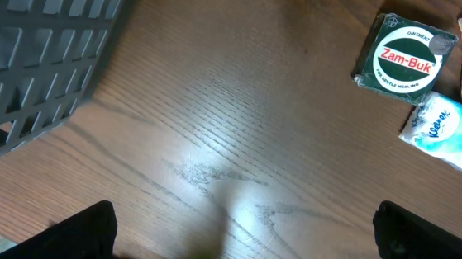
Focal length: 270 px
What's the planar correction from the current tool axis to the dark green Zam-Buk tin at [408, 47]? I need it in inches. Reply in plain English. Aiming the tool tip at the dark green Zam-Buk tin without moving forward requires 5.6 inches right and 1.2 inches up.
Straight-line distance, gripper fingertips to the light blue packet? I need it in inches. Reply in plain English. The separation between the fingertips and the light blue packet measures 9.2 inches.
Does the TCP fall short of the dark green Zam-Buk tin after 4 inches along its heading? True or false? true
